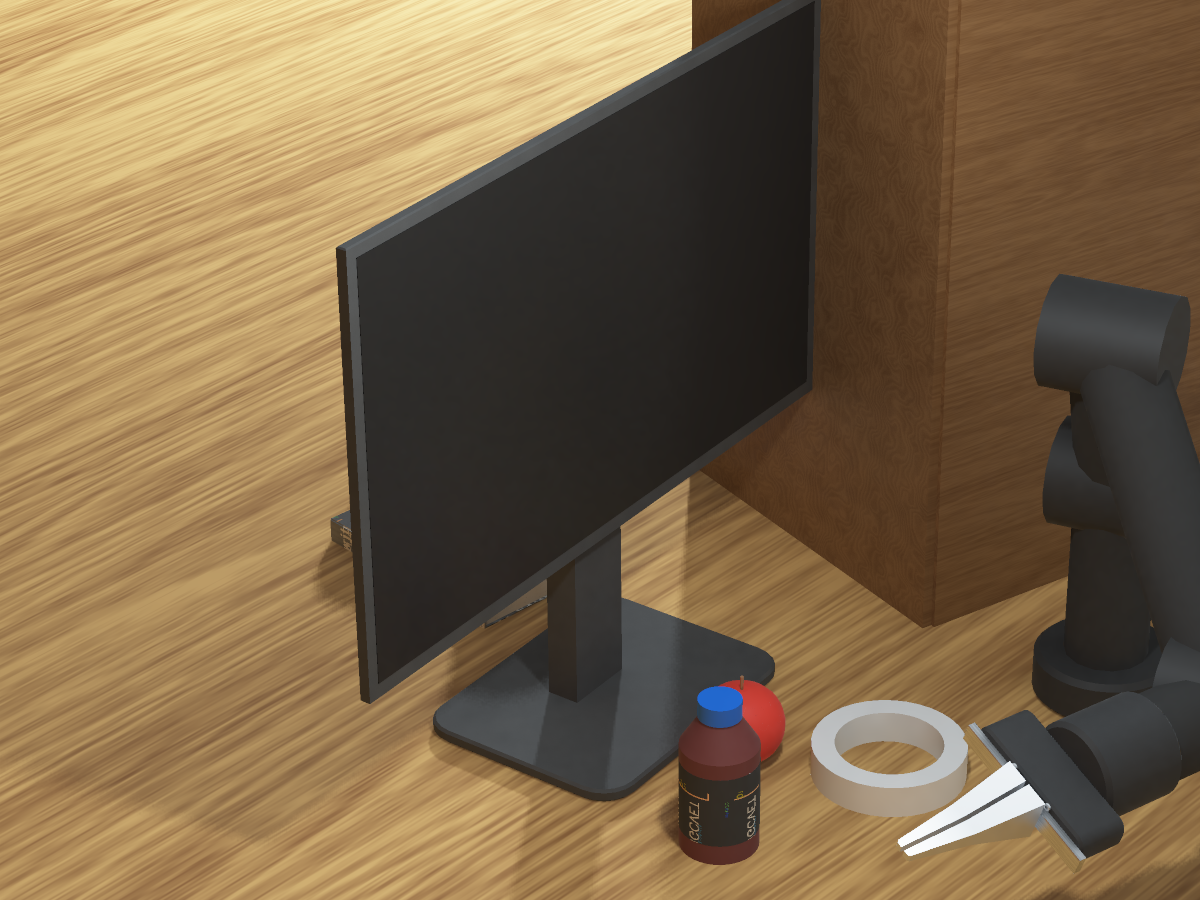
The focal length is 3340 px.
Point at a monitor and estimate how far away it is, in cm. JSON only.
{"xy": [579, 394], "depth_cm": 225.5}
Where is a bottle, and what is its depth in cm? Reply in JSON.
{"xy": [719, 781], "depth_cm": 219.9}
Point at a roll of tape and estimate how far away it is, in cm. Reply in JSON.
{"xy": [888, 787], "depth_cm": 226.7}
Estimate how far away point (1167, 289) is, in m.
2.482
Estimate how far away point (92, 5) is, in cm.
361.0
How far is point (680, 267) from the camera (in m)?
2.316
